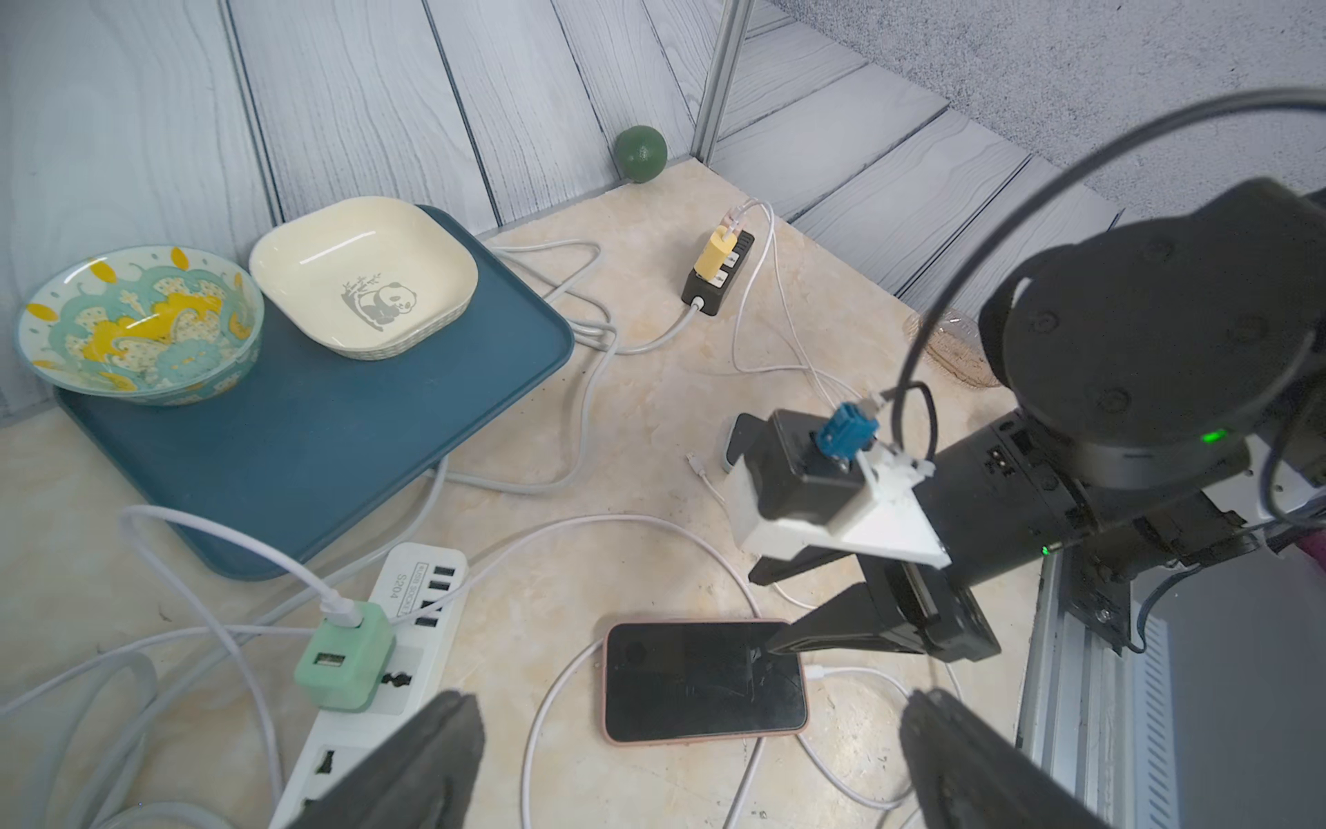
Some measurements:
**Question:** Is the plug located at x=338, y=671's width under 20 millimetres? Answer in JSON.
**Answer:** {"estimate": false}

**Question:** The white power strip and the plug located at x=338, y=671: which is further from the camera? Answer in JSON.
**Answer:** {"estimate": "white power strip"}

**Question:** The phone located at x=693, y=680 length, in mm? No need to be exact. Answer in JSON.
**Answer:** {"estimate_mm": 146}

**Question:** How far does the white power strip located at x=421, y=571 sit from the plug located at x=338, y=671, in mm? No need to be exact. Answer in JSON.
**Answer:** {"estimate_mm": 81}

